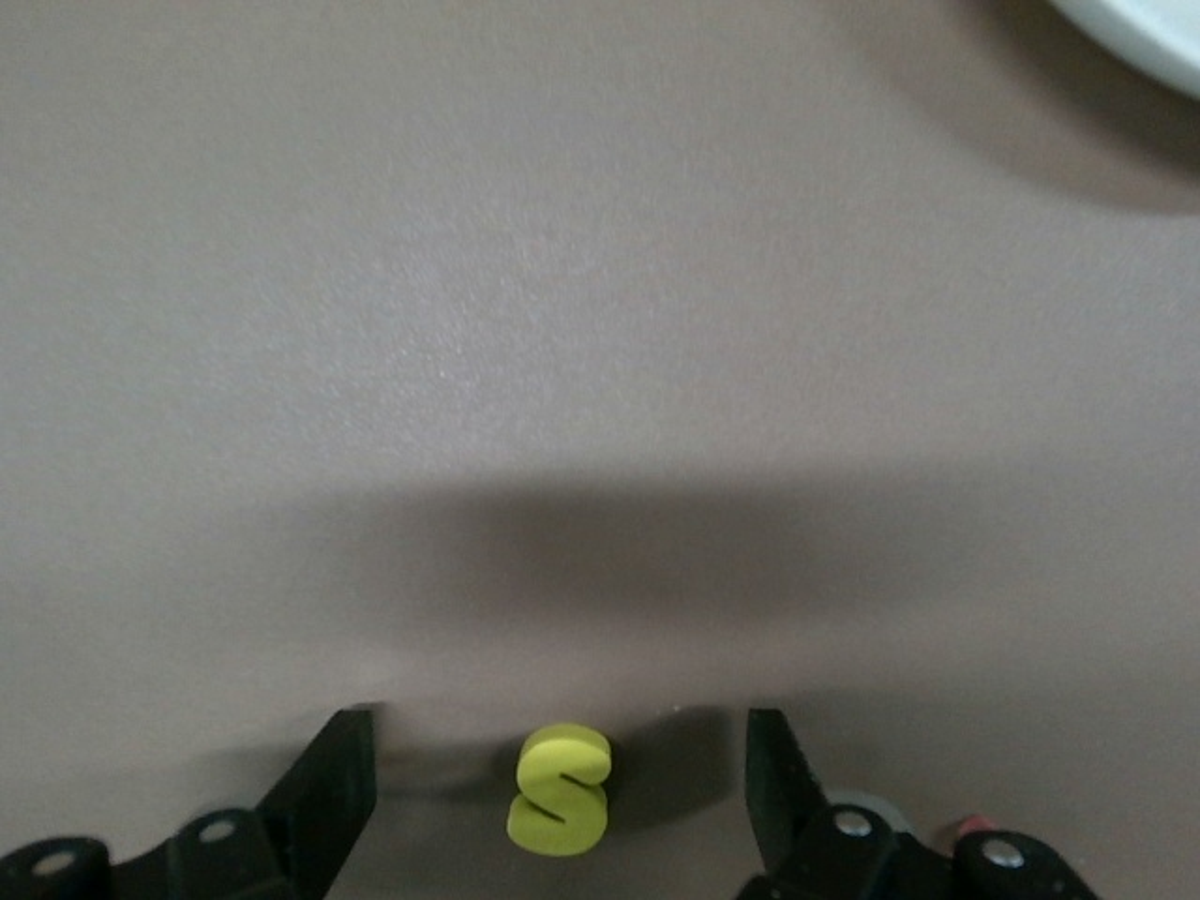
Can you tell whether the yellow letter is broader than 0.8 cm?
Yes.
From where this photo was taken, how far away is the yellow letter? Round it.
15 cm.
How long is the yellow letter at its longest point? Round it.
3 cm.
